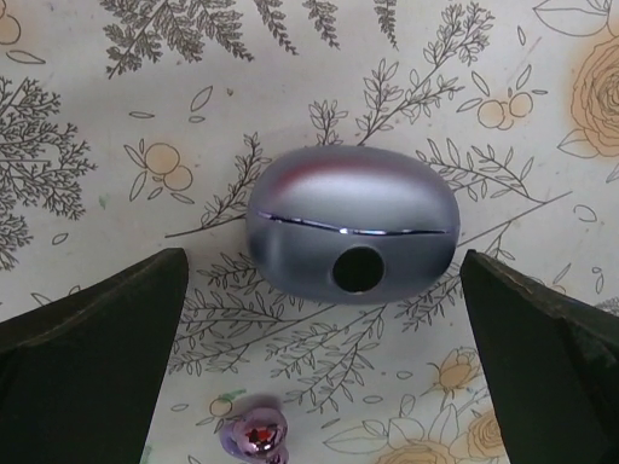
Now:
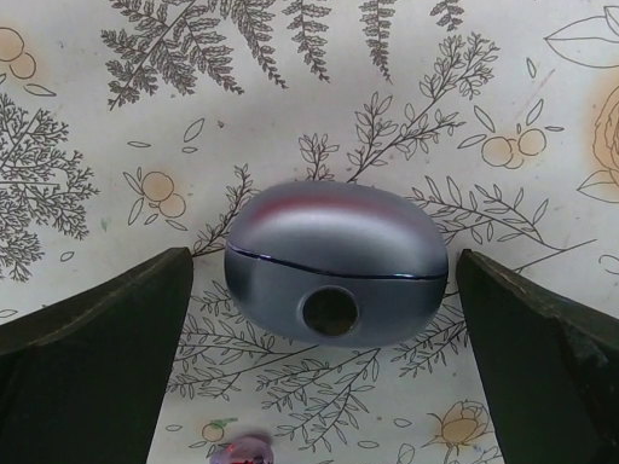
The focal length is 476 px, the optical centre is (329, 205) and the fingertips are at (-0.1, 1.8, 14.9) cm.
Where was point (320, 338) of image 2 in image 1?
[345, 296]
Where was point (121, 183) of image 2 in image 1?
[121, 156]
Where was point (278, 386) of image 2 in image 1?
[287, 353]
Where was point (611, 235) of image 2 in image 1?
[583, 186]
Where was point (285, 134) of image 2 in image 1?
[295, 101]
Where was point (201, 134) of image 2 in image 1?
[209, 103]
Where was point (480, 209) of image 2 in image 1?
[476, 168]
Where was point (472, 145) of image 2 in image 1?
[469, 108]
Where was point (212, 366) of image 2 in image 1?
[220, 340]
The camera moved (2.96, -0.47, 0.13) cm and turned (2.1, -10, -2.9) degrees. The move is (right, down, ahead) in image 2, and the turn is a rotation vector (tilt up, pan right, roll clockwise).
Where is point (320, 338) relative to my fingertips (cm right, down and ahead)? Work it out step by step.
In image 1: (345, 296)
Lens distortion: small
With the camera's turn undone = (345, 296) rotated by (-2.1, 10, 2.9) degrees = (425, 319)
Disparity in x = 425 - 320 = 105 px
Pixels from centre = 425 - 329 = 96 px
Depth = (focal length · move right - pixels from centre · move ahead) / disparity = (476 · 2.96 - 96 · 0.13) / 105 = (1408.96 - 12.48) / 105 = 1396.48 / 105 = 13.3 cm
Right of the camera = (x - centre x) · depth / focal length = (320 - 329) · 13.3 / 476 = -0.3 cm
Down from the camera = (y - centre y) · depth / focal length = (338 - 205) · 13.3 / 476 = 3.7 cm
Offset = (right, down, depth) - fingertips = (-0.3, 3.7, 13.3) - (-0.1, 1.8, 14.9) = (-0.2, 1.9, -1.6) cm
Between the fingers? maybe
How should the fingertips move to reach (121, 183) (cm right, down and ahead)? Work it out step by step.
In image 1: (121, 156)
Lens distortion: small
With the camera's turn undone = (121, 156) rotated by (-2.1, 10, 2.9) degrees = (216, 168)
Disparity in x = 216 - 121 = 95 px
Pixels from centre = 216 - 329 = -113 px
Depth = (focal length · move right - pixels from centre · move ahead) / disparity = (476 · 2.96 - (-113) · 0.13) / 95 = (1408.96 - (-14.69)) / 95 = 1423.65 / 95 = 15.0 cm
Right of the camera = (x - centre x) · depth / focal length = (121 - 329) · 15.0 / 476 = -6.6 cm
Down from the camera = (y - centre y) · depth / focal length = (183 - 205) · 15.0 / 476 = -0.7 cm
Offset = (right, down, depth) - fingertips = (-6.6, -0.7, 15.0) - (-0.1, 1.8, 14.9) = (-6.5, -2.5, 0.1) cm
Between the fingers? no
